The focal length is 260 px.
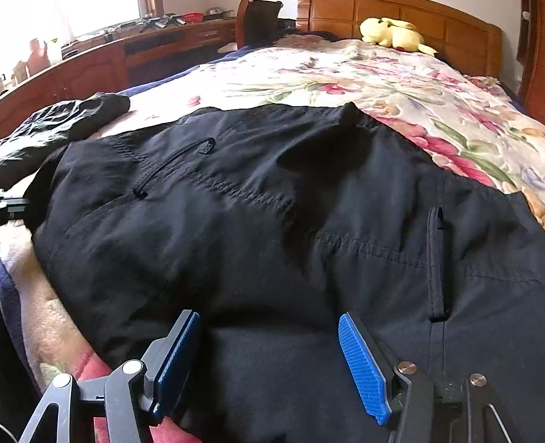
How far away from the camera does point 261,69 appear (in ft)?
2.31

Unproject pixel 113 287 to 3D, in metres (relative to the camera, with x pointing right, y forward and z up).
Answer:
(-0.079, 0.109, -0.030)

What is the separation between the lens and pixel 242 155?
0.18m

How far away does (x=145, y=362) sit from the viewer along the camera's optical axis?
0.222 ft

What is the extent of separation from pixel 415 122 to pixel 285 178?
333 mm

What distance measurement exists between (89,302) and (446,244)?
0.683 feet

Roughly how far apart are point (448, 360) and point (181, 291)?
0.13 metres

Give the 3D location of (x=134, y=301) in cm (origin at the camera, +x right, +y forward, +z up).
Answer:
(-6.5, 10.7, -3.6)

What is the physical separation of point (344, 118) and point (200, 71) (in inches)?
29.71

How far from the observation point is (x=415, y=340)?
0.10 m

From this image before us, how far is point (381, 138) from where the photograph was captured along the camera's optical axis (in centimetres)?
21.6

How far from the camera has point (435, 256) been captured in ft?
0.43

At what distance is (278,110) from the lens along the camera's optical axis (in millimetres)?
248

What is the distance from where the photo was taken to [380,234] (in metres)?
0.14

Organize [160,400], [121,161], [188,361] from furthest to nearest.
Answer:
[121,161] > [188,361] > [160,400]

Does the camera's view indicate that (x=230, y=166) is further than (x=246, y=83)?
No

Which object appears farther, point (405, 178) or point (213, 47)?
point (213, 47)

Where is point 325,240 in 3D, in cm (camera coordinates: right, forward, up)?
(2.9, 14.2, -1.0)

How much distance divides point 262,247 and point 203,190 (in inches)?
2.19

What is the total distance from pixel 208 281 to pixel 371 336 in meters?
0.08

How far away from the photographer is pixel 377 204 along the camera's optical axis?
159 mm

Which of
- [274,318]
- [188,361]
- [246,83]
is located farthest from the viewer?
[246,83]

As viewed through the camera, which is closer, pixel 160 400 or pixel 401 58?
pixel 160 400
